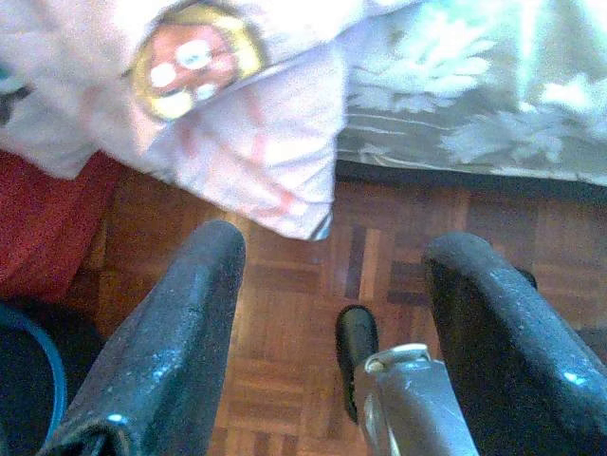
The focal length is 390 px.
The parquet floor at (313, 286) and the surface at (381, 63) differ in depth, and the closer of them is the surface at (381, 63).
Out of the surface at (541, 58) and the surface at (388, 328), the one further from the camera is the surface at (388, 328).
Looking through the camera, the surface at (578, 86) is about 27.2 cm away.
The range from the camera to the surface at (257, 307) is 66.5 cm.
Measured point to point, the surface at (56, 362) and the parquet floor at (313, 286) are 38.1 cm apart.
